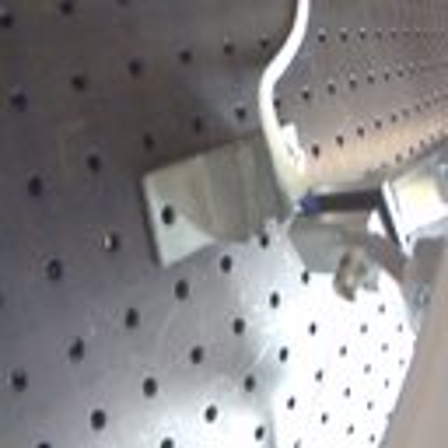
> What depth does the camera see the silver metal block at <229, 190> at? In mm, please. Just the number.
149
